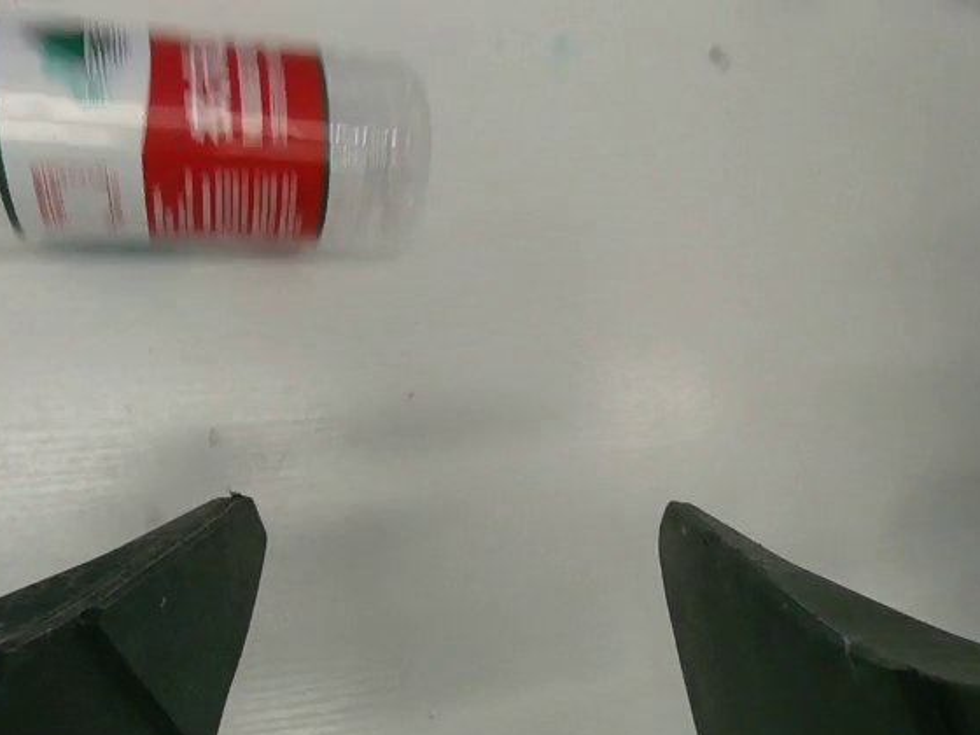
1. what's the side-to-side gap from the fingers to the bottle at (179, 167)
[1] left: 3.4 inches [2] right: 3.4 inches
[1] left: 3.4 inches
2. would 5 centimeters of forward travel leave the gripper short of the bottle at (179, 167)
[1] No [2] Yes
[2] Yes
